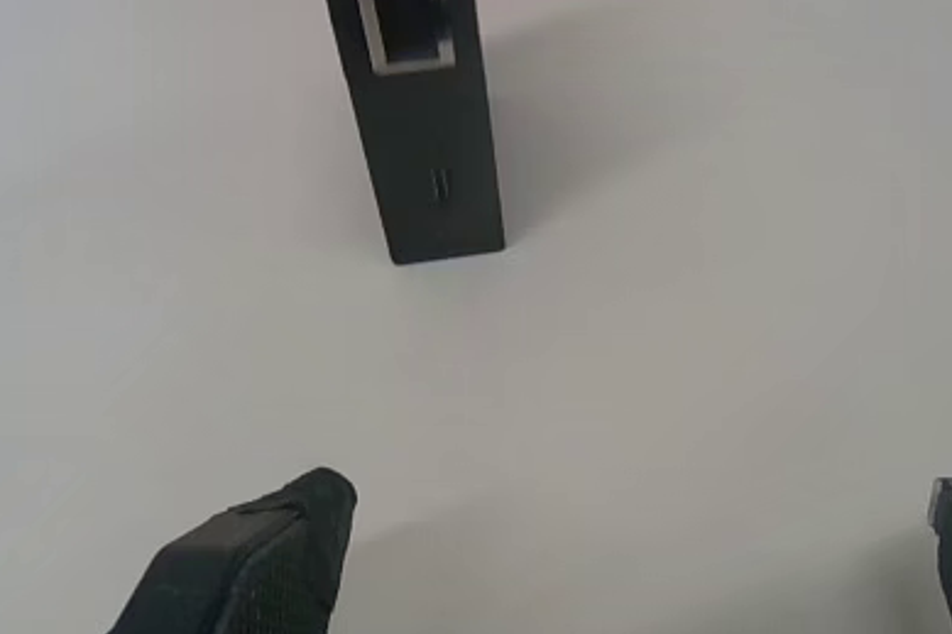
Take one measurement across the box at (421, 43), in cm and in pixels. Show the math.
Actual span ≈ 2.0 cm
Opposite edges: (340, 53), (478, 36)
Apparent span = sqrt((478 - 340)^2 + (53 - 36)^2) = 139 px
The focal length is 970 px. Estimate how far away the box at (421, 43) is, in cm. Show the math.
Distance from the camera = focal length * actual span / apparent span = 970 * 2.0 / 139 = 14.0 cm
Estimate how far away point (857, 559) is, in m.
0.123
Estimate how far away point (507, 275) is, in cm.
16.4
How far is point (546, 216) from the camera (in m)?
0.171
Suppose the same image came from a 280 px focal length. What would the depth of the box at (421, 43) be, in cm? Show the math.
Distance from the camera = focal length * actual span / apparent span = 280 * 2.0 / 139 = 4.0 cm
